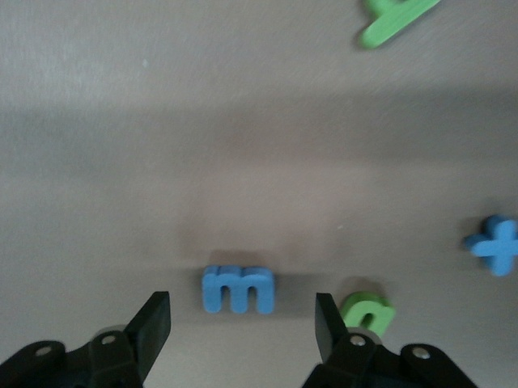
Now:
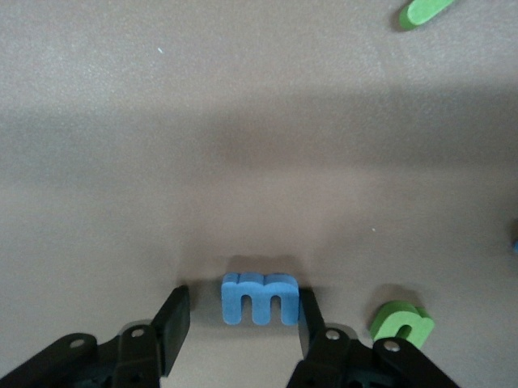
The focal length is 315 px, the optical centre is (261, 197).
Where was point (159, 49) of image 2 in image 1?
[145, 60]
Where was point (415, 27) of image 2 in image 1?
[373, 47]
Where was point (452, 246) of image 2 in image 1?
[411, 242]
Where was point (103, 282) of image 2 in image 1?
[93, 274]
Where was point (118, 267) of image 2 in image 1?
[107, 259]
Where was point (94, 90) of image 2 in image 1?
[84, 98]
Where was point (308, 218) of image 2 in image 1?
[281, 216]
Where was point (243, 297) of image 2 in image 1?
[222, 287]
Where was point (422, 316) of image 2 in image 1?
[384, 305]
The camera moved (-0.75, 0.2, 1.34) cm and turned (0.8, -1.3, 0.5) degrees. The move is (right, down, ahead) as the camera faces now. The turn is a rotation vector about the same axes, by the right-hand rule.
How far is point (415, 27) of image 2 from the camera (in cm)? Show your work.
Match in image 1: (373, 47)
Lens distortion: small
Without the rotation = (373, 47) rotated by (-0.8, 1.3, -0.5) degrees = (379, 50)
Disparity in x = 379 - 415 = -36 px
Pixels from centre = 379 - 261 = 118 px
Depth = (focal length * move right - pixels from centre * move ahead) / disparity = (315 * (-0.75) - 118 * 1.34) / (-36) = (-236.25 - 158.12) / (-36) = -394.37 / (-36) = 11.0 cm
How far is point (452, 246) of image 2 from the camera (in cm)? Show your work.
Match in image 1: (411, 242)
Lens distortion: small
Without the rotation = (411, 242) rotated by (-0.8, 1.3, -0.5) degrees = (421, 246)
Disparity in x = 421 - 452 = -31 px
Pixels from centre = 421 - 261 = 160 px
Depth = (focal length * move right - pixels from centre * move ahead) / disparity = (315 * (-0.75) - 160 * 1.34) / (-31) = (-236.25 - 214.4) / (-31) = -450.65 / (-31) = 14.5 cm
